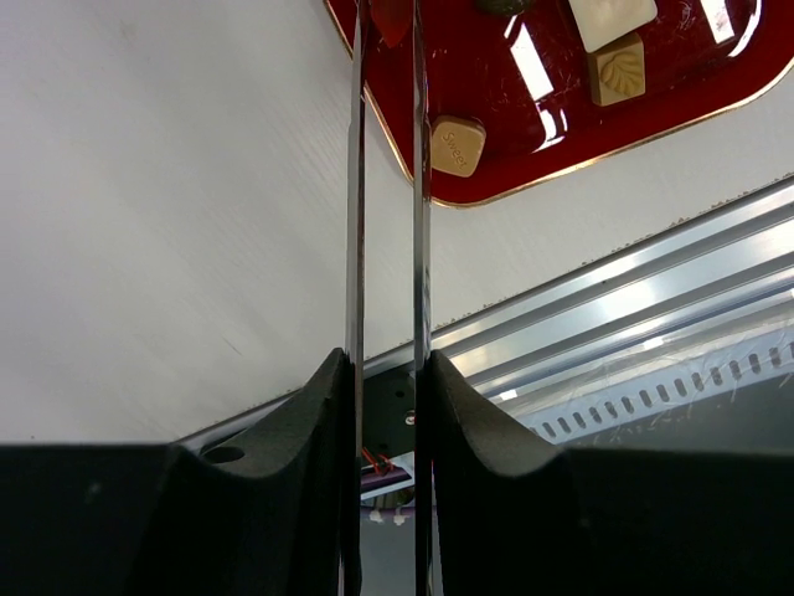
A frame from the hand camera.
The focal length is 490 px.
Query: Ignoring the half of the frame that the cream square at x=604, y=21 is in, which half remains to look at, right or left?
A) left
B) right
Result: A)
Query: If the arm adds an item to the right end of the row formed by the cream square at x=604, y=21 and the tan square at x=459, y=139, which one does it go next to, the cream square at x=604, y=21 or the tan square at x=459, y=139?
A) the tan square
B) the cream square
Result: B)
Query: Cropping in from just one edge, from which edge, top or bottom, would the cream square at x=604, y=21 survive longer than the tan square at x=459, y=139?
A) bottom
B) top
Result: A)
